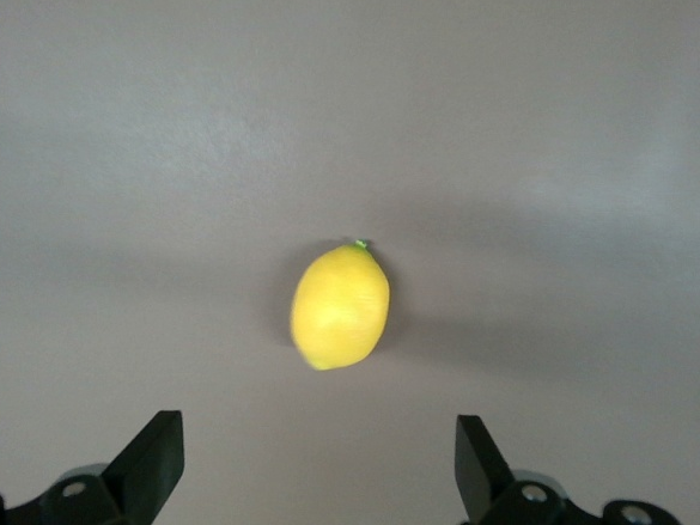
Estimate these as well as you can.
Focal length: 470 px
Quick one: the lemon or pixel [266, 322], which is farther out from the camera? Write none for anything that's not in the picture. Pixel [266, 322].
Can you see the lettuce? No.
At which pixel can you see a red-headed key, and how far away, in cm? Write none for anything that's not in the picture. none
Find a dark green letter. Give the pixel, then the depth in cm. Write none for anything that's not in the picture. none
